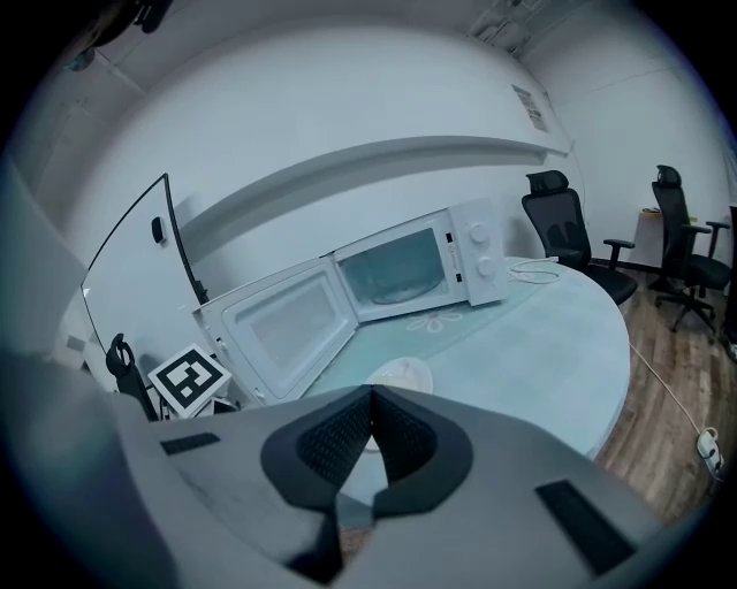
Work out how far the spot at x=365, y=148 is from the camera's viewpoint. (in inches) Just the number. 29.8
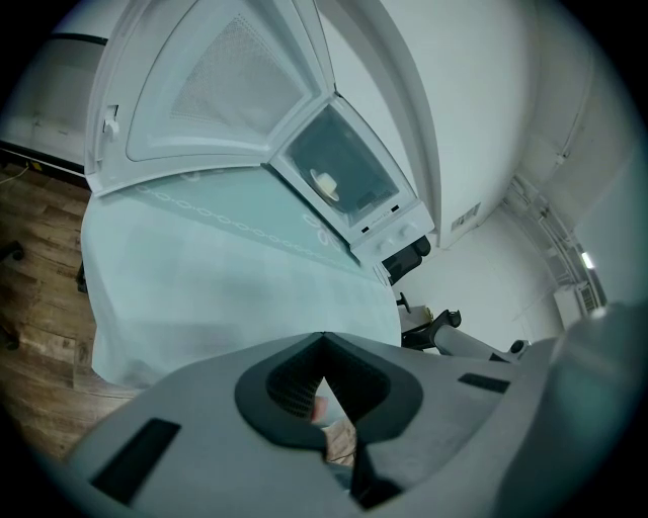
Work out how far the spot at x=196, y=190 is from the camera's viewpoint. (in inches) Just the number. 6.5
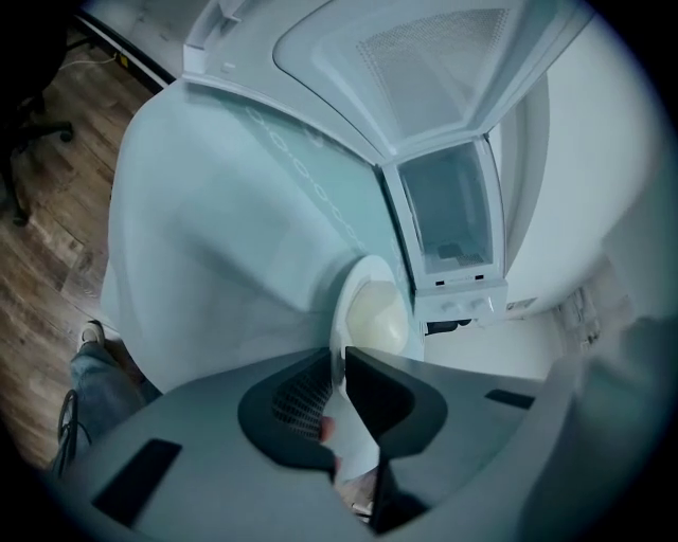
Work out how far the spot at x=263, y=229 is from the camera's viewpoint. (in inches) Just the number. 3.3
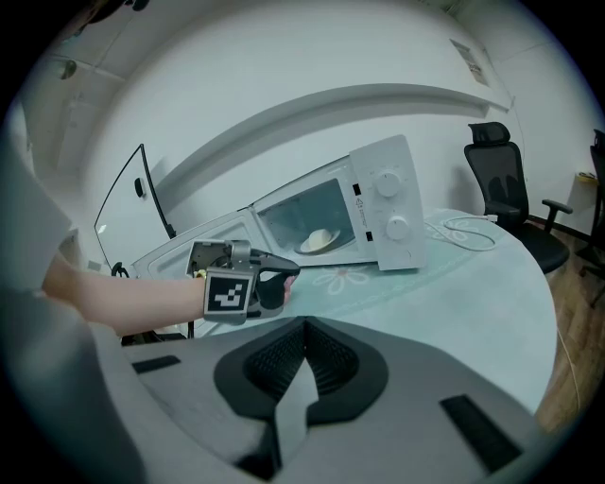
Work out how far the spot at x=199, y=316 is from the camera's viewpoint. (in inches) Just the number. 5.4
